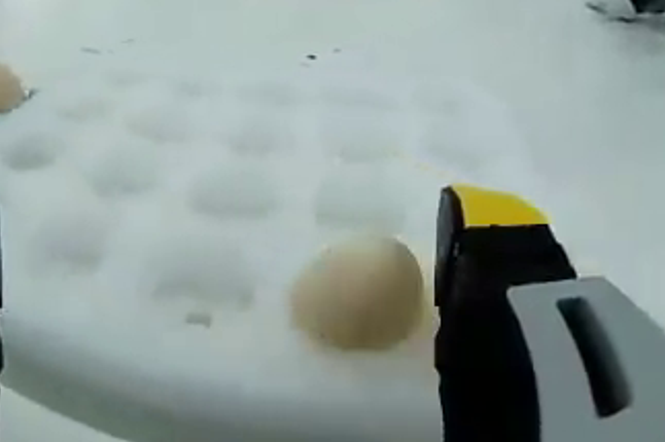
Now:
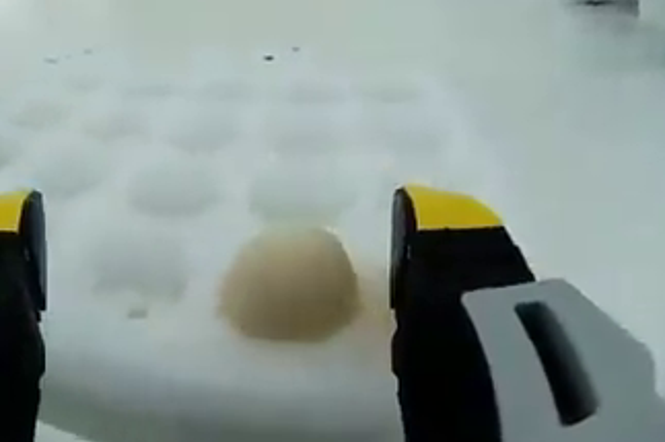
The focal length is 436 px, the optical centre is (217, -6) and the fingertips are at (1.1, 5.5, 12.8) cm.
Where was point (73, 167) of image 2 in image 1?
[121, 165]
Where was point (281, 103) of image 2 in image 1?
[332, 107]
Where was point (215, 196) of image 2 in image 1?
[275, 201]
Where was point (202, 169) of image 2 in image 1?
[259, 172]
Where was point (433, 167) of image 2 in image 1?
[479, 174]
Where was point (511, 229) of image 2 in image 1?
[553, 228]
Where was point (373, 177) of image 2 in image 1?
[420, 184]
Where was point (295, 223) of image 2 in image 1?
[363, 232]
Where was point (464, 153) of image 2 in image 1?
[508, 164]
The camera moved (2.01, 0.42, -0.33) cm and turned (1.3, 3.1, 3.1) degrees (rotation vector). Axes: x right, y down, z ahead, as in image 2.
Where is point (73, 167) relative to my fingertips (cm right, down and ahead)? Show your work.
In image 1: (121, 165)
Lens distortion: too large to triangulate
Estimated depth ~ 19.2 cm
Right of the camera ~ -7.0 cm
Down from the camera ~ 8.5 cm
Offset = (right, down, depth) - fingertips = (-7.0, 8.5, 19.2) - (1.1, 5.5, 12.8) = (-8.1, 3.0, 6.4) cm
Between the fingers? no
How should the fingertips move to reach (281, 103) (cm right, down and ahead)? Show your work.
In image 1: (332, 107)
Lens distortion: too large to triangulate
Estimated depth ~ 25.3 cm
Right of the camera ~ 3.8 cm
Down from the camera ~ 6.6 cm
Offset = (right, down, depth) - fingertips = (3.8, 6.6, 25.3) - (1.1, 5.5, 12.8) = (2.7, 1.1, 12.5) cm
Between the fingers? no
